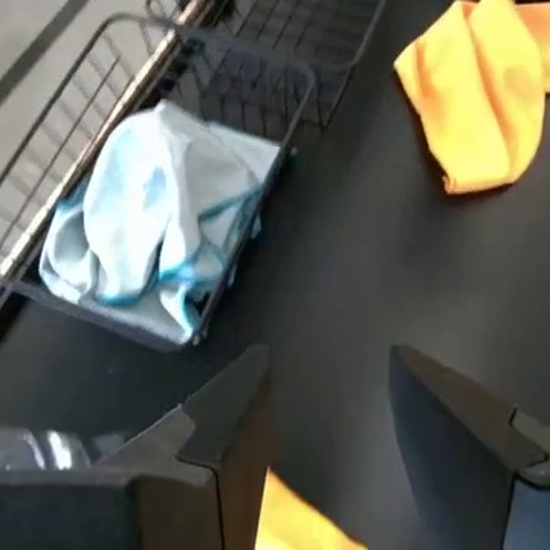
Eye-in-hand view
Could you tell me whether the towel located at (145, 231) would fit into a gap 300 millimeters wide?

yes

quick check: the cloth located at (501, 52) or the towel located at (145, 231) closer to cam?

the towel

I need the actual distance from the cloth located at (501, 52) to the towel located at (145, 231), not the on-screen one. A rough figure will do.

429 millimeters

